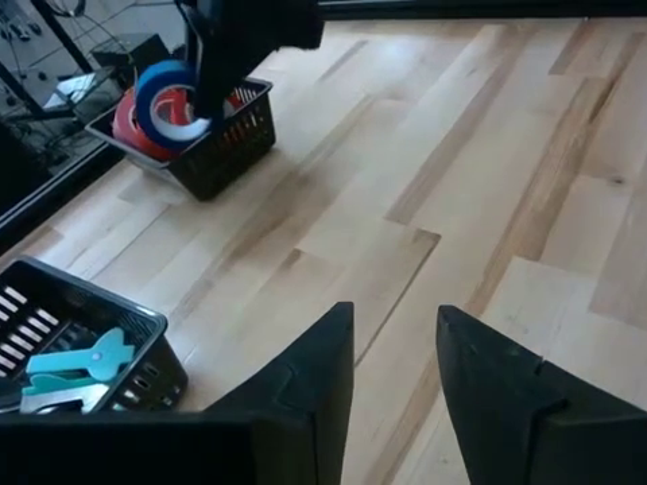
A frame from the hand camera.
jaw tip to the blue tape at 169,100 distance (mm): 344
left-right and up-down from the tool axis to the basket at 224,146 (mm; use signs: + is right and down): (-115, -12)
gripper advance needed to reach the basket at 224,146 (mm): 253
